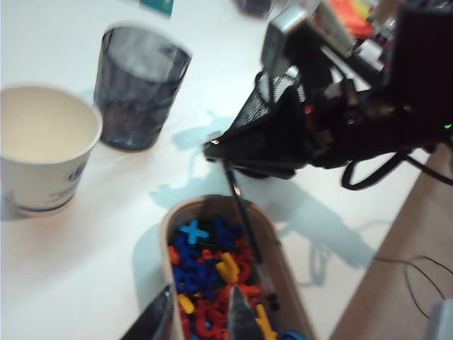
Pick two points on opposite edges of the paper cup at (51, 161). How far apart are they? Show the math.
Real size ≈ 9.7 cm
Edges: (51, 88), (51, 211)
Apparent size = 211 - 88 = 123 px
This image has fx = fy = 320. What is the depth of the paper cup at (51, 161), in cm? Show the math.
Distance from the camera = focal length × real size / apparent size = 320 × 9.7 / 123 = 25.2 cm
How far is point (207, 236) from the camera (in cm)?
28.2
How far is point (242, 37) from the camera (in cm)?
60.8
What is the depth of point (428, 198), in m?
2.167
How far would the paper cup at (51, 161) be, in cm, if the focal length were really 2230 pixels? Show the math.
Distance from the camera = focal length × real size / apparent size = 2230 × 9.7 / 123 = 175.9 cm
